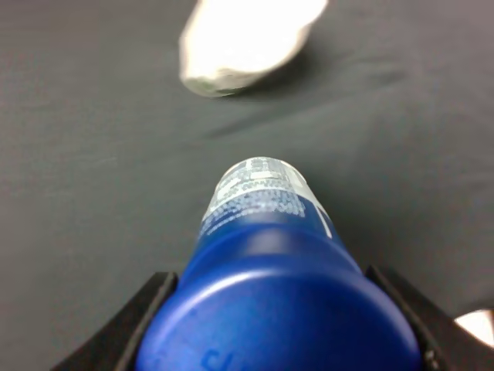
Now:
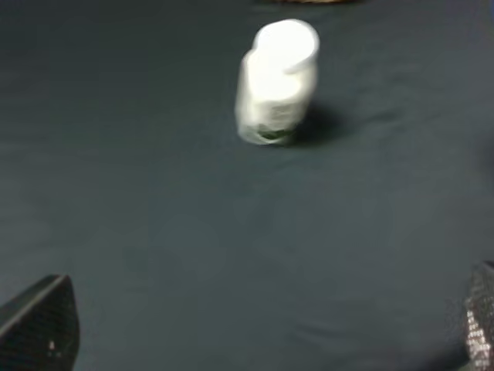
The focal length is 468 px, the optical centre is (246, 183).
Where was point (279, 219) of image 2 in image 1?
[161, 209]
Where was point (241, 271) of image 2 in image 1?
[107, 285]
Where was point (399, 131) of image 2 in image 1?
[322, 79]
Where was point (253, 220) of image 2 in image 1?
[124, 213]
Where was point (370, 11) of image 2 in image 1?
out of view
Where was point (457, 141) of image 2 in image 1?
[388, 95]
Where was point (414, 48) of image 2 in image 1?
out of view
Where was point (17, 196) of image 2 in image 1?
out of view
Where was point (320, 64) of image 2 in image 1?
out of view
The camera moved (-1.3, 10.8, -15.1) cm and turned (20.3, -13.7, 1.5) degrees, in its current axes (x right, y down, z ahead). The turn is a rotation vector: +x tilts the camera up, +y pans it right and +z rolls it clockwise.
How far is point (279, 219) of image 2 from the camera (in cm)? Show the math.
In image 1: (161, 209)
Lens distortion: small
Corrected for the turn = (161, 209) rotated by (-20.3, 13.7, -1.5) degrees = (276, 386)
Parallax in y = 386 - 219 = 167 px
Pixels from centre = 386 - 183 = 203 px
Depth = (focal length * move down - pixels from centre * move ahead) / parallax = (468 * 10.8 - 203 * (-15.1)) / 167 = (5054.4 - (-3065.3)) / 167 = 8119.7 / 167 = 48.6 cm
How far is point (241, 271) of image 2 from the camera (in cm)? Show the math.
In image 1: (107, 285)
Lens distortion: small
Corrected for the turn = (107, 285) rotated by (-20.3, 13.7, -1.5) degrees = (217, 476)
Parallax in y = 476 - 271 = 205 px
Pixels from centre = 476 - 183 = 293 px
Depth = (focal length * move down - pixels from centre * move ahead) / parallax = (468 * 10.8 - 293 * (-15.1)) / 205 = (5054.4 - (-4424.3)) / 205 = 9478.7 / 205 = 46.2 cm
